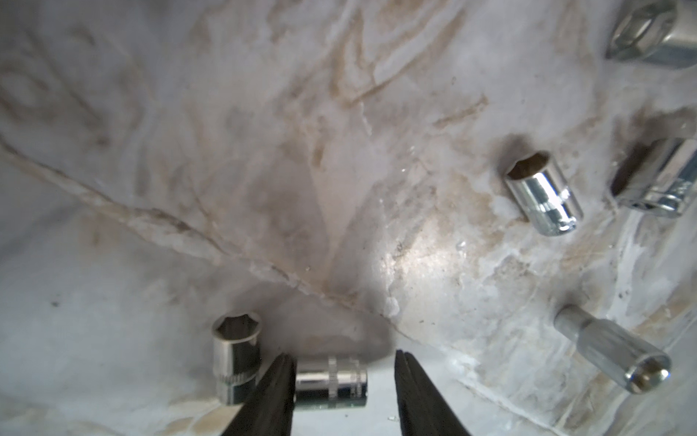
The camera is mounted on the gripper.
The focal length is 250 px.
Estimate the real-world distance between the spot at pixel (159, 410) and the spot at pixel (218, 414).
Going straight from the spot at pixel (159, 410) to the spot at pixel (218, 414) covers 22 millimetres.
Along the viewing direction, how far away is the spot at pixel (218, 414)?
Relative to the camera, the spot at pixel (218, 414) sits at a depth of 98 millimetres.
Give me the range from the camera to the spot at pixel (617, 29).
The range from the camera to the spot at pixel (617, 29) is 79 millimetres.
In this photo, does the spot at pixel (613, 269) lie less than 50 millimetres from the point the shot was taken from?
No.
